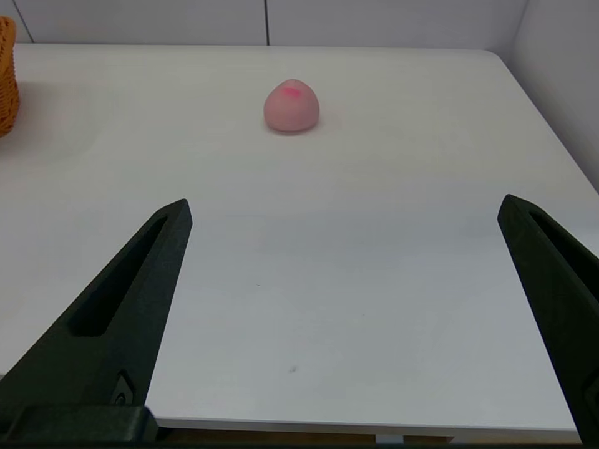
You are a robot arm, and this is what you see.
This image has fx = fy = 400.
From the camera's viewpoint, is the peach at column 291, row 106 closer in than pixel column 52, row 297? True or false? False.
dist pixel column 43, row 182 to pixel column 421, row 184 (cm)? That's roughly 38.5 cm.
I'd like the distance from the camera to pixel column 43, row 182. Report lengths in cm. The camera is 41.7 cm from pixel column 43, row 182.
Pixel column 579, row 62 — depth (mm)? I'd say 467 mm.
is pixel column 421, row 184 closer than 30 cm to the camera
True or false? False.
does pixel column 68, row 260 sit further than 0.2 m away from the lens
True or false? True.
